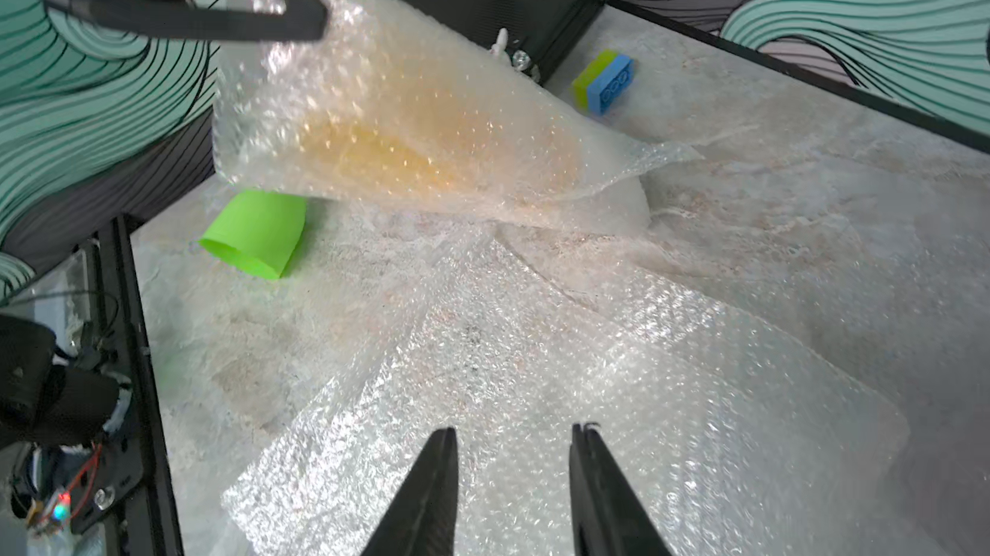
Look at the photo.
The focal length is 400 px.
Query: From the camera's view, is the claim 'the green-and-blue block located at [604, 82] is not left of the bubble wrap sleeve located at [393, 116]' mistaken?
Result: No.
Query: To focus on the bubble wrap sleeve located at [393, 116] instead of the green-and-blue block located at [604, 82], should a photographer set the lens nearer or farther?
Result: Nearer.
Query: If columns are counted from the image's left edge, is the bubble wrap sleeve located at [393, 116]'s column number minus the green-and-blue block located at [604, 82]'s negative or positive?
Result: Negative.
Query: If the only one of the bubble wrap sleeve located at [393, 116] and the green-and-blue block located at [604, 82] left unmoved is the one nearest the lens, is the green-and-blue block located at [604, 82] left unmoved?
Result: No.
